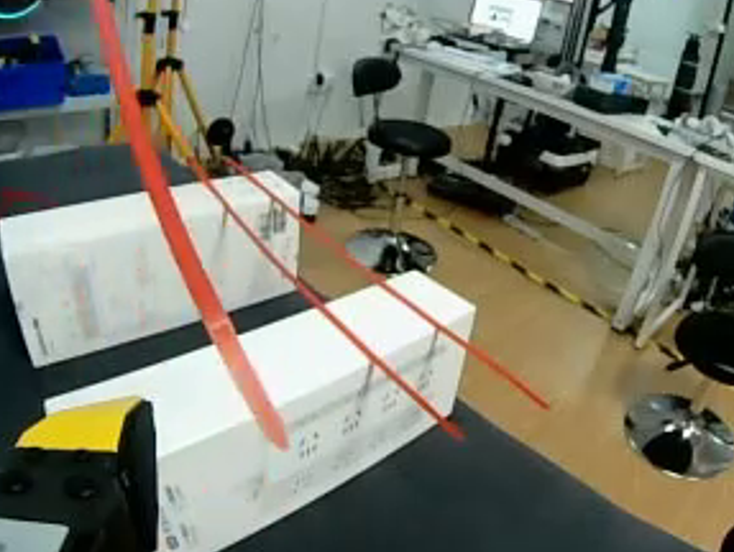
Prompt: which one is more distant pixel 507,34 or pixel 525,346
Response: pixel 507,34

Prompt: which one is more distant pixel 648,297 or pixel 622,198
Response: pixel 622,198

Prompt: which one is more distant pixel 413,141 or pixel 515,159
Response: pixel 515,159

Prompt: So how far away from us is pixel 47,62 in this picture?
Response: It's 1.54 metres away.

